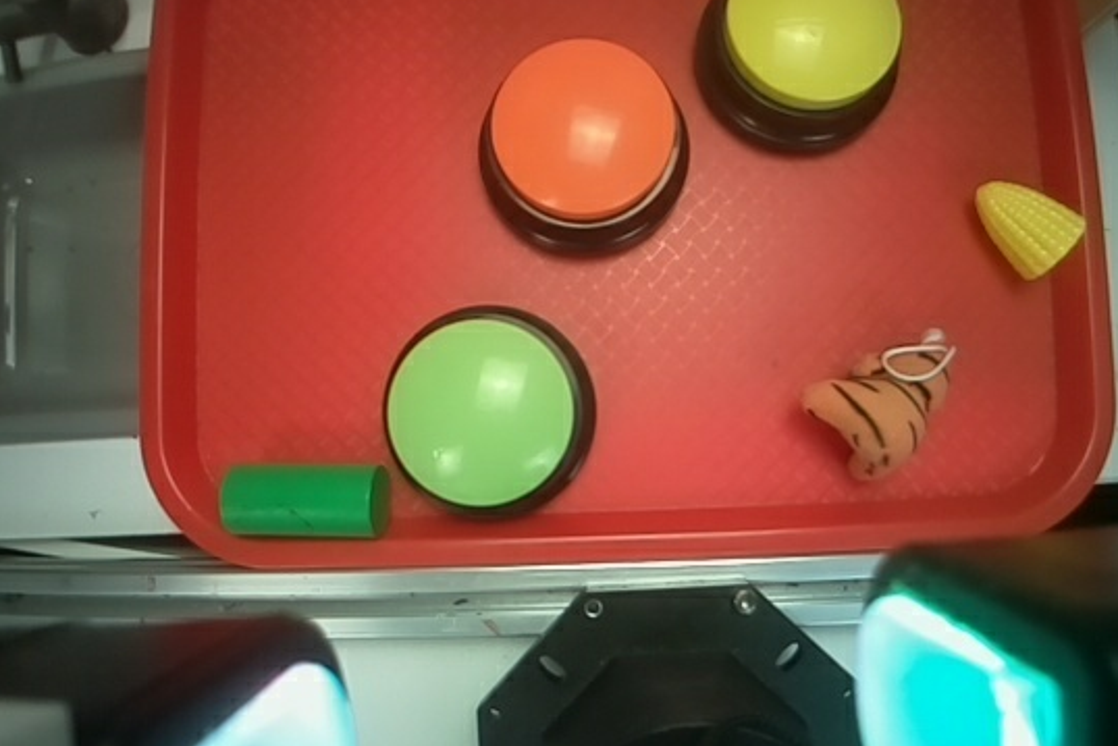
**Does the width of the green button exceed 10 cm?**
nope

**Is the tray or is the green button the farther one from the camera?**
the tray

